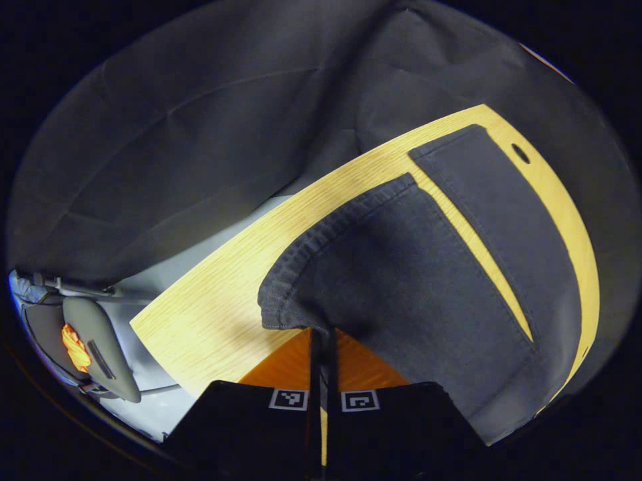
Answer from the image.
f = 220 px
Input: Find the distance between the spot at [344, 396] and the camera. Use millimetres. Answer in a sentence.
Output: Along the camera's viewing axis, the spot at [344, 396] is 60 mm out.
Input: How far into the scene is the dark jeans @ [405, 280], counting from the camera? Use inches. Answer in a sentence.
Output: The distance between the lens and the dark jeans @ [405, 280] is 7.0 in.
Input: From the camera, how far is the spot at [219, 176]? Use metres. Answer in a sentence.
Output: Seen from the camera, the spot at [219, 176] lies at a depth of 0.556 m.
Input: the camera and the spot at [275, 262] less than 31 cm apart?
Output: yes
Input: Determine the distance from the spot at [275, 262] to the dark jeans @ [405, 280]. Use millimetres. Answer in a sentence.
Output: The dark jeans @ [405, 280] lies at a distance from the spot at [275, 262] of about 115 mm.
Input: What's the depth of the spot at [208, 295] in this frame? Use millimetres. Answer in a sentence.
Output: From the lens, the spot at [208, 295] is about 165 mm away.
